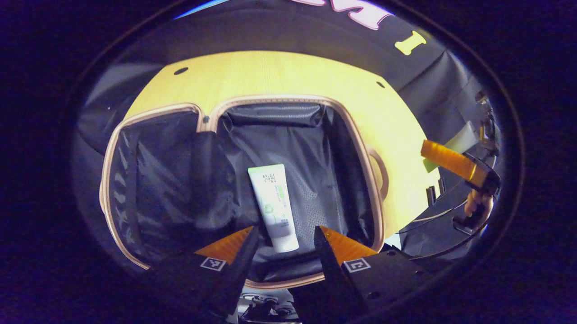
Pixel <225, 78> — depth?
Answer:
Close to 290 millimetres.
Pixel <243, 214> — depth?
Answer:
Close to 197 millimetres.
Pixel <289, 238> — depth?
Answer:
Close to 183 millimetres.
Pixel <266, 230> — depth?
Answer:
Close to 199 millimetres.
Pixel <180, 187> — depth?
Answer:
Close to 133 millimetres.
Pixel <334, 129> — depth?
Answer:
Close to 247 millimetres.
